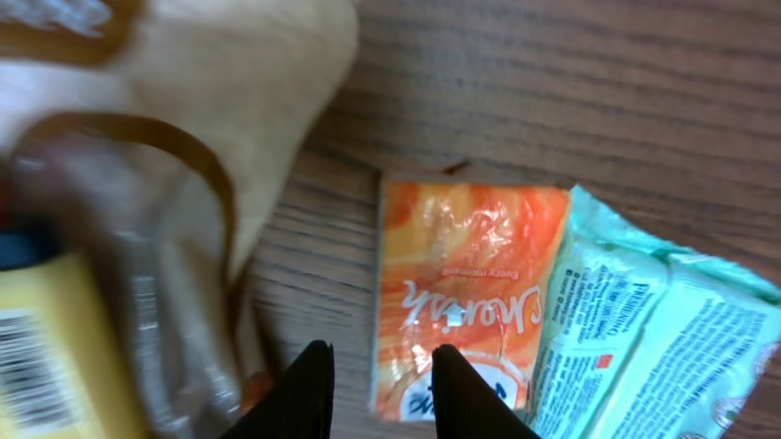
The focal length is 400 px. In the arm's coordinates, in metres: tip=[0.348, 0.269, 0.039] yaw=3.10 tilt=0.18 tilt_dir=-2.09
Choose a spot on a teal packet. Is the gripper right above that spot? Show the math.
Teal packet: pixel (660, 329)
Going straight down, the gripper lands at: (380, 316)
Gap right in the picture: about 0.083 m
Gap up in the picture: about -0.004 m
Picture right, in the arm's axes = (cos(yaw), sin(yaw)) = (cos(3.10), sin(3.10)) = (-0.999, 0.042)
Picture up, in the arm's axes = (-sin(yaw), cos(yaw)) = (-0.042, -0.999)
Move = gap right * picture right + gap up * picture up = 0.083 * (-0.999, 0.042) + (-0.004) * (-0.042, -0.999) = (-0.083, 0.007) m
Target = tip + move = (0.348, 0.269) + (-0.083, 0.007) = (0.265, 0.276) m
Length of the move = sqrt((-0.083)^2 + 0.007^2) = 0.083 m
Lined up (within 0.02 m)? 0.083 >= 0.02, so no
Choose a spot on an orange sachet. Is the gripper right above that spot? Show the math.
Orange sachet: pixel (470, 293)
Going straight down, the gripper lands at: (380, 316)
Gap right in the picture: about 0.027 m
Gap up in the picture: about 0.007 m
Picture right, in the arm's axes = (cos(yaw), sin(yaw)) = (cos(3.10), sin(3.10)) = (-0.999, 0.042)
Picture up, in the arm's axes = (-sin(yaw), cos(yaw)) = (-0.042, -0.999)
Move = gap right * picture right + gap up * picture up = 0.027 * (-0.999, 0.042) + 0.007 * (-0.042, -0.999) = (-0.027, -0.006) m
Target = tip + move = (0.348, 0.269) + (-0.027, -0.006) = (0.321, 0.263) m
Length of the move = sqrt((-0.027)^2 + (-0.006)^2) = 0.028 m
Lined up (within 0.02 m)? 0.028 >= 0.02, so no
